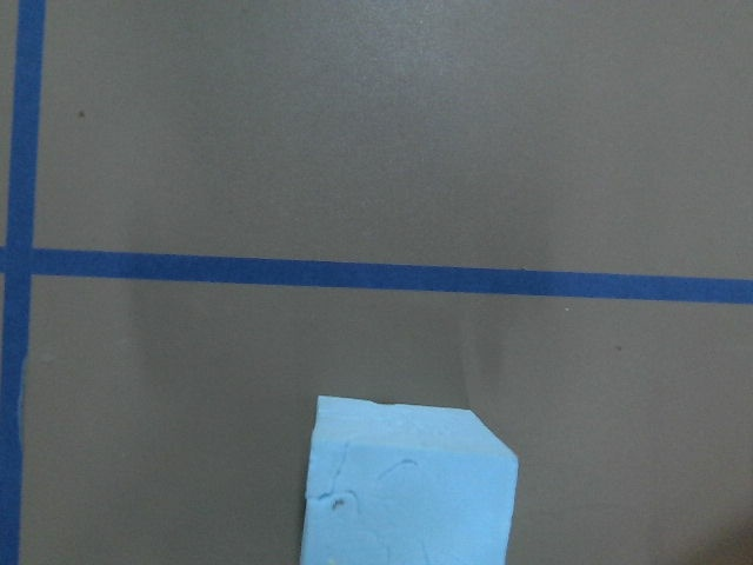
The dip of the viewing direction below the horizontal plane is 86°.
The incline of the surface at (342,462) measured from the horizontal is 6°.
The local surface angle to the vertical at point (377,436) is 1°.
